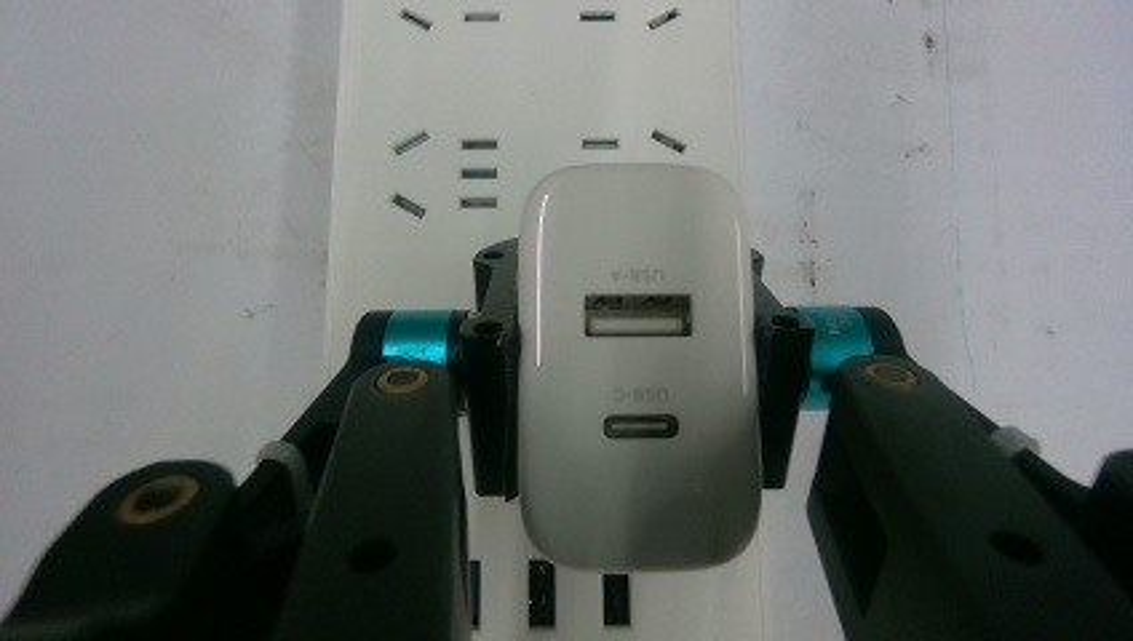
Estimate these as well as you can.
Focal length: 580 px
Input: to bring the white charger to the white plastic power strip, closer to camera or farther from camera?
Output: farther
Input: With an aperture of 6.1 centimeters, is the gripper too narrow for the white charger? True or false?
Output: false
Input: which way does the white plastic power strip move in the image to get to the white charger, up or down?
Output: down
